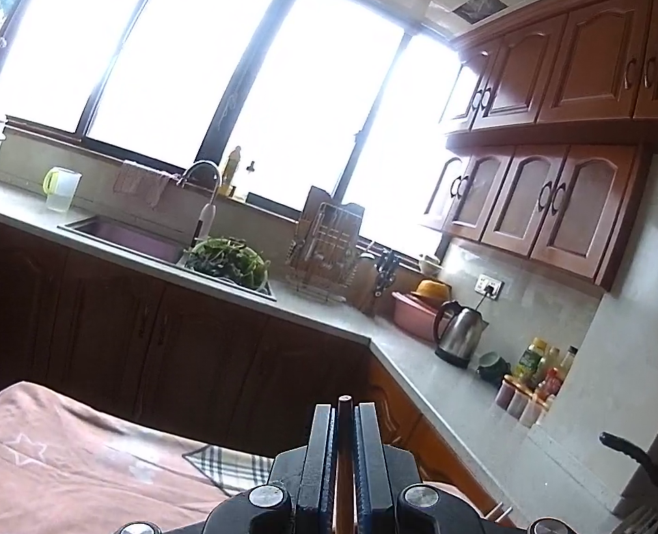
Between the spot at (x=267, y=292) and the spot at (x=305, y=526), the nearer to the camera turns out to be the spot at (x=305, y=526).
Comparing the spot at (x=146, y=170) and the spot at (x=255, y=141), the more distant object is the spot at (x=255, y=141).
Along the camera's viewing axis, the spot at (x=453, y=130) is 1.74 metres out.
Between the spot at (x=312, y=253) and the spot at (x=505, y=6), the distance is 1.39 metres.
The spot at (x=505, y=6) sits 1.45 metres from the camera.
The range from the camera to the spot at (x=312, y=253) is 1.73 metres.
